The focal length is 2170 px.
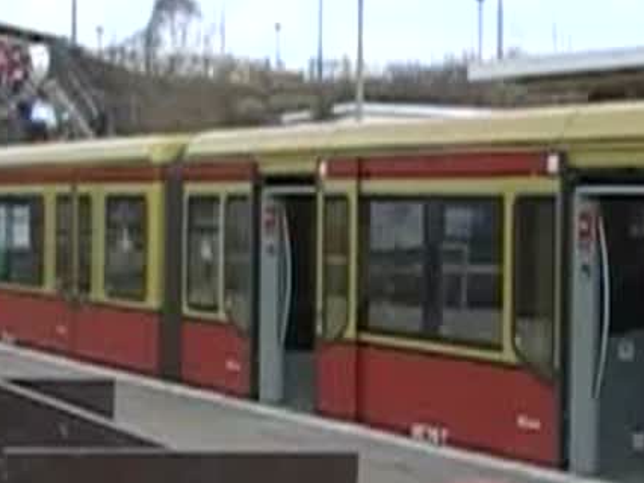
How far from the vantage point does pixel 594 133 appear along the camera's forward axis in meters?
13.3

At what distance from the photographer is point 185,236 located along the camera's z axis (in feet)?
66.8

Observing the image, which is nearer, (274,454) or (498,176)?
(274,454)

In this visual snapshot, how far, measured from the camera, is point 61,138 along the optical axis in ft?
182

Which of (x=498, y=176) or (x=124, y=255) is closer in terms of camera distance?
(x=498, y=176)

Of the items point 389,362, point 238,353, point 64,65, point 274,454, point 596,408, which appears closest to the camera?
point 274,454

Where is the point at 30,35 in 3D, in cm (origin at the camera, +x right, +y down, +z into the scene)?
(-868, -613, 6460)

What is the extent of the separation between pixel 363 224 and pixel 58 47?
160 ft

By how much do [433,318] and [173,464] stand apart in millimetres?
8847

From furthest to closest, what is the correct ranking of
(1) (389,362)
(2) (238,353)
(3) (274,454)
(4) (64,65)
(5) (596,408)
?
(4) (64,65) → (2) (238,353) → (1) (389,362) → (5) (596,408) → (3) (274,454)

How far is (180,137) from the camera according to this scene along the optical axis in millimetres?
21389

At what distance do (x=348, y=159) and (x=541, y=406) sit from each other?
3514 mm

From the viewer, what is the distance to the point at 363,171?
16.4 metres

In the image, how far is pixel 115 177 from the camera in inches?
875

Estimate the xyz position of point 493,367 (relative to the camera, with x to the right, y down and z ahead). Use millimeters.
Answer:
(1143, 836, 14435)

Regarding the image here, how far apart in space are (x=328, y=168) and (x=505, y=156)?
301 cm

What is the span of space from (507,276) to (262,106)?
5277cm

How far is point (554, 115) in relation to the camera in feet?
45.3

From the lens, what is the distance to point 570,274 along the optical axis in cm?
1352

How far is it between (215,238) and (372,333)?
3683mm

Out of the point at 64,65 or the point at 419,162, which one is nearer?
the point at 419,162

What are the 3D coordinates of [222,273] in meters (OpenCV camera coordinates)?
(-0.89, 0.28, 19.40)

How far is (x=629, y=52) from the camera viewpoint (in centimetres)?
2350
